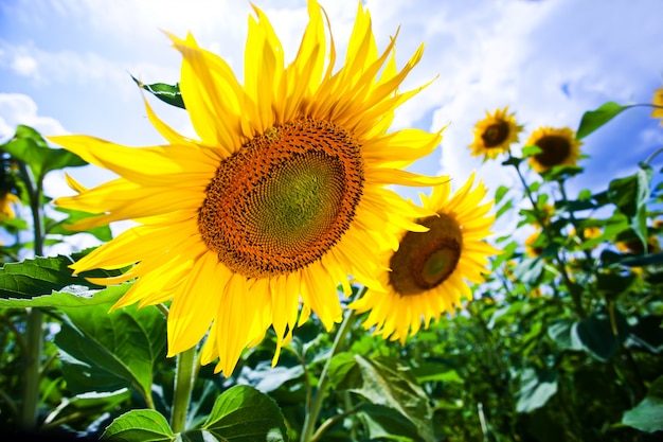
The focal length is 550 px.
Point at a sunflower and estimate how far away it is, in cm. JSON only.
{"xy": [432, 264], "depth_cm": 71.0}
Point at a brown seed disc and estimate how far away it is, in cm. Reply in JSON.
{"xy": [283, 199], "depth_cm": 48.7}
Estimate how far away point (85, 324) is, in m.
0.492
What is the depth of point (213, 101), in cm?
38.3
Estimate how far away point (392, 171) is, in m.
0.500
